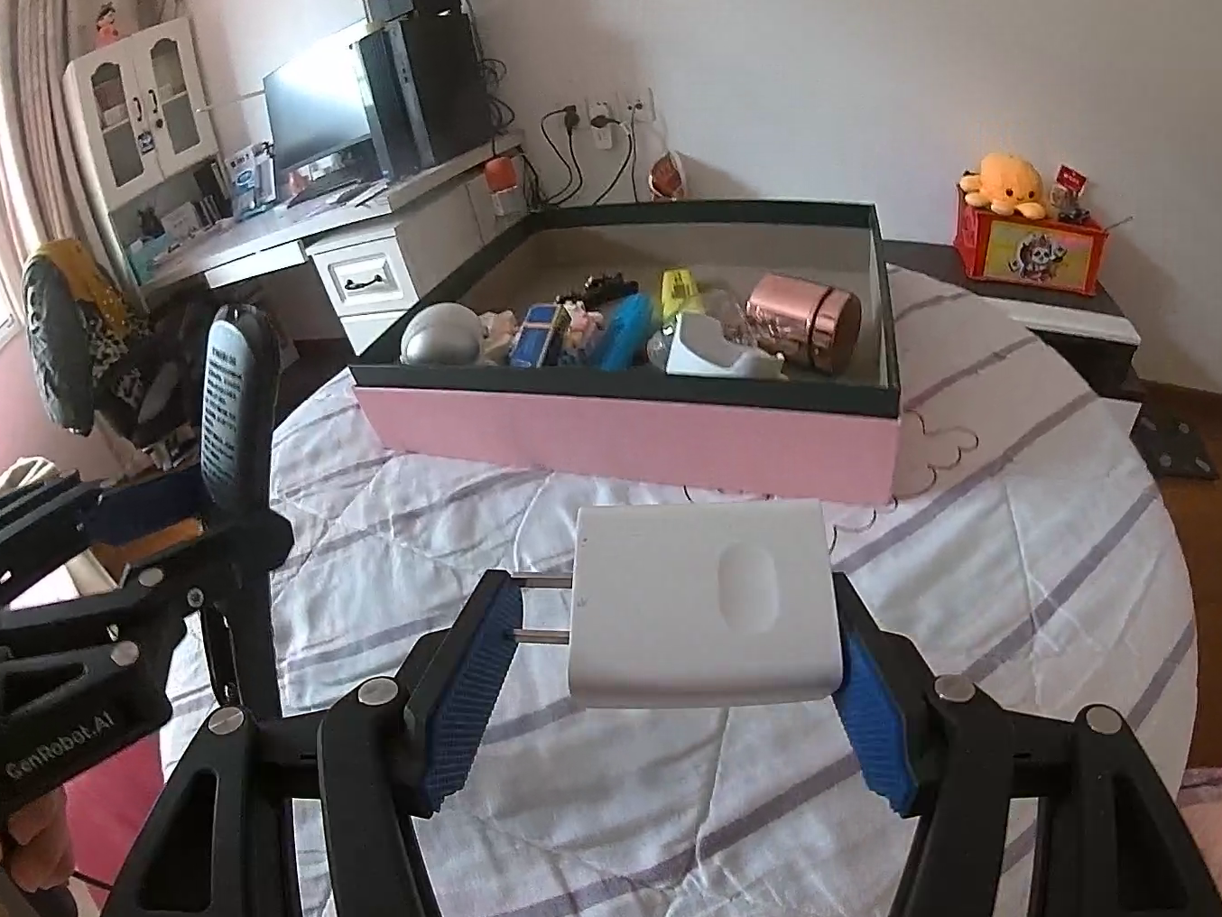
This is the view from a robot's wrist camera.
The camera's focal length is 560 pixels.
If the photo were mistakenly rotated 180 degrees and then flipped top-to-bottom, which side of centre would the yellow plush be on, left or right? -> left
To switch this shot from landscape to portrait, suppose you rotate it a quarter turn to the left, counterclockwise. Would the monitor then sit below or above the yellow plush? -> below
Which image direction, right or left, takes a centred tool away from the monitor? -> right
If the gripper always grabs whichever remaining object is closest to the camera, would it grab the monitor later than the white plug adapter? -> yes
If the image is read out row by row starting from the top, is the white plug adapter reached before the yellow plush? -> no
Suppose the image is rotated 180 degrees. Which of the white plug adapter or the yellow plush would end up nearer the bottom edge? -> the yellow plush
